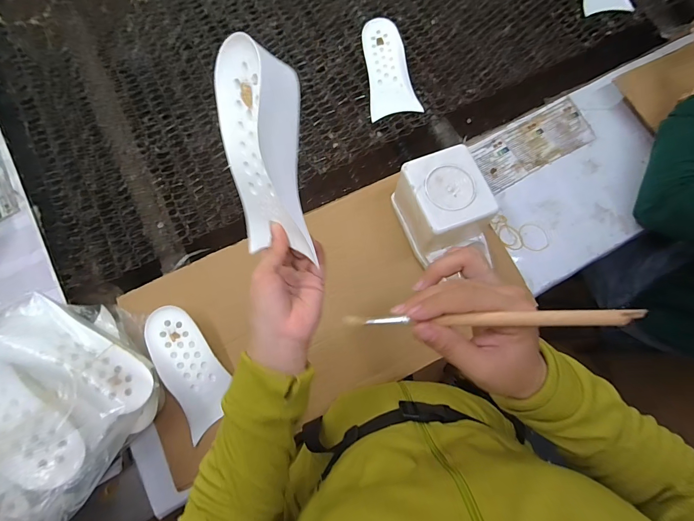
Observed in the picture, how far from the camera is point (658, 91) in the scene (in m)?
0.669

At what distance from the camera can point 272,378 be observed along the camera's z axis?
297 mm

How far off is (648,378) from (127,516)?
1.615m

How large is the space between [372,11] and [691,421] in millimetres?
1710

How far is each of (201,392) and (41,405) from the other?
16.9cm

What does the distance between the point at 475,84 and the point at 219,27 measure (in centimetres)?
51.7

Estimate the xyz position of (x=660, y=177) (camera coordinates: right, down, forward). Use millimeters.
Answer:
(463, -123, 525)

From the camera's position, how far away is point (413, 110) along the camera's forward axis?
2.078ft

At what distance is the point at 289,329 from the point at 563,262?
1.514 feet

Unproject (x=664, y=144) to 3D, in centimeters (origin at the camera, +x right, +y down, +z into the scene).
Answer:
(46.9, -17.1, 52.4)

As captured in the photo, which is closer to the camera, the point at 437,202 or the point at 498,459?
the point at 498,459

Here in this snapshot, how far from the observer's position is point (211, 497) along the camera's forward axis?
0.305 meters

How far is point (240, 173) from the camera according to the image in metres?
0.315

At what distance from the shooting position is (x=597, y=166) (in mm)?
592

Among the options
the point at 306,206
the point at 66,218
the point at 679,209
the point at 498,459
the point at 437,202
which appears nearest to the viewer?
the point at 498,459

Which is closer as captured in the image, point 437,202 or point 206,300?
point 437,202

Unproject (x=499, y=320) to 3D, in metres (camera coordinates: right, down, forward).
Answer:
(0.094, 0.037, 0.219)

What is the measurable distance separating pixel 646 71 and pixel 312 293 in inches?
30.91

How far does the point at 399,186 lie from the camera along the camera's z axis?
20.40 inches

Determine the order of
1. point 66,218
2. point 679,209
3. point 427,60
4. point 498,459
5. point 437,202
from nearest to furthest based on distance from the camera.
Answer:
point 498,459, point 437,202, point 679,209, point 66,218, point 427,60

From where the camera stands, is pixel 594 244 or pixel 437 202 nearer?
pixel 437 202

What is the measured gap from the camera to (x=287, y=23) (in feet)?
2.327

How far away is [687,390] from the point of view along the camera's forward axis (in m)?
1.249
